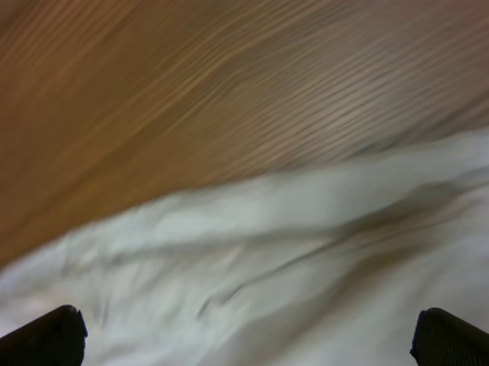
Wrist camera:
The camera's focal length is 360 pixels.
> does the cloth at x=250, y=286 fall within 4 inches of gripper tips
no
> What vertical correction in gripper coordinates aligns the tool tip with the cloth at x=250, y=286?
3.9 inches down
